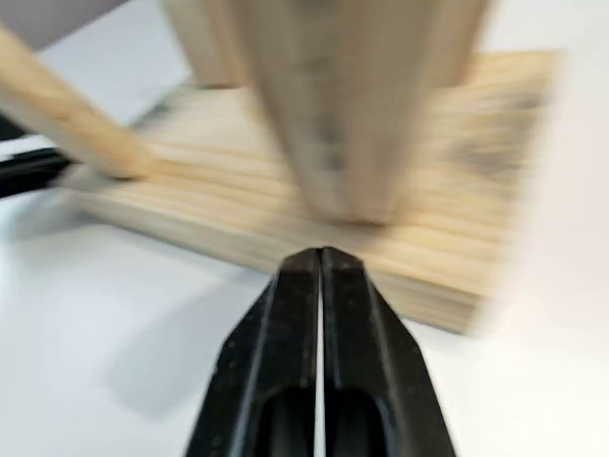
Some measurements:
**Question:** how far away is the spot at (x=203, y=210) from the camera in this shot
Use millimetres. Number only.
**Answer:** 160

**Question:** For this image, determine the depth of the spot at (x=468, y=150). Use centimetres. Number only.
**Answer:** 13.8

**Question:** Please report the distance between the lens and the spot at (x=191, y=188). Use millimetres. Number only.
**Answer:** 176

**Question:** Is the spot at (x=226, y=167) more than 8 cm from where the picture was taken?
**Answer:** Yes

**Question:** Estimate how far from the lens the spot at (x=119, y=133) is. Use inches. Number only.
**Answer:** 7.2

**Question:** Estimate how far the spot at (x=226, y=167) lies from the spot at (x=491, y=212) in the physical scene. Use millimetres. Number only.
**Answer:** 135

